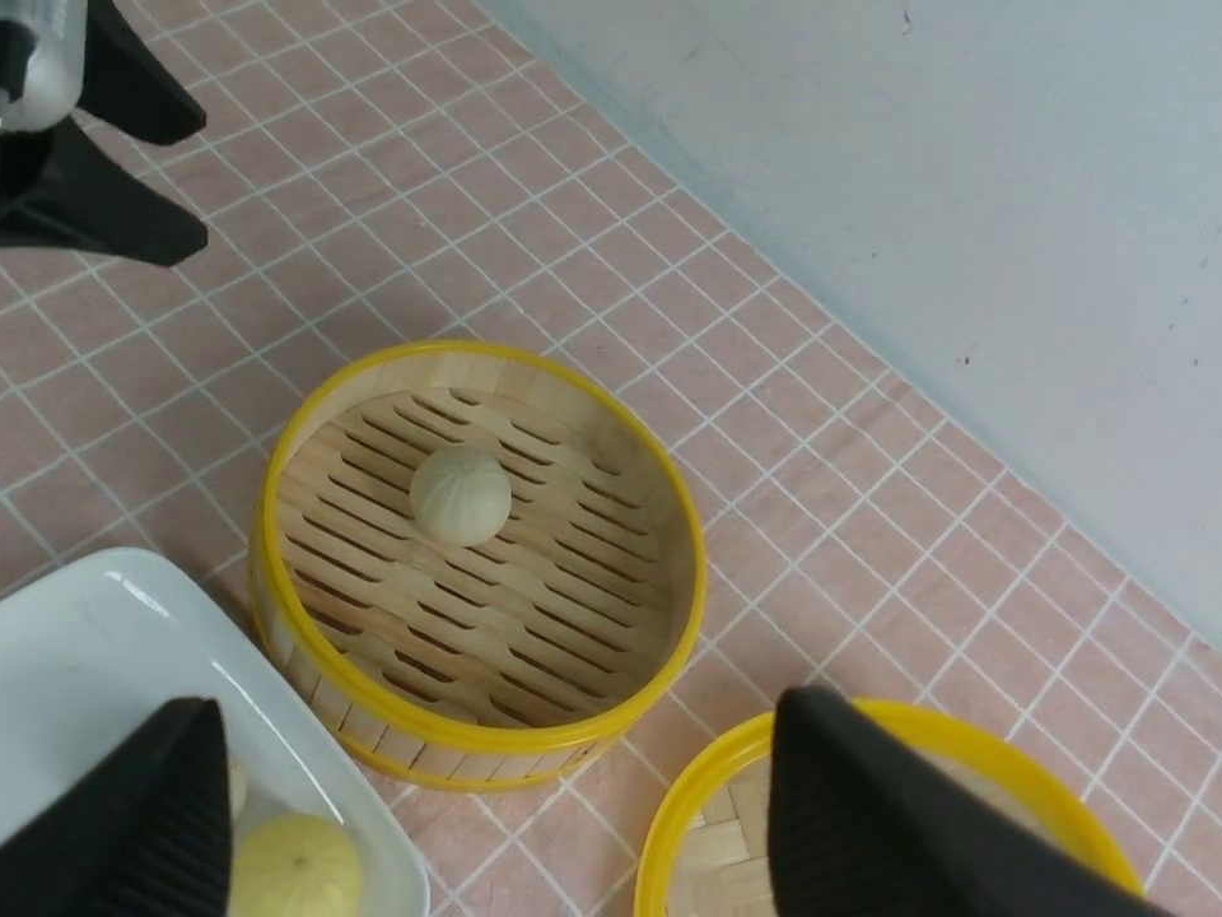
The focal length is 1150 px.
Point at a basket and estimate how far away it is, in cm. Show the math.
Pixel: (477, 657)
Edges: (324, 385), (619, 734)
Span in the image = √((619 - 324)² + (734 - 385)²) = 457 px
True span ≈ 22.7 cm
Depth = focal length · true span / span in the image = 1150 · 22.7 / 457 = 57.1 cm
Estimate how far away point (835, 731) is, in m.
0.103
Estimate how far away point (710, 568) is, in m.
0.657
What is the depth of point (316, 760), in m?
0.535
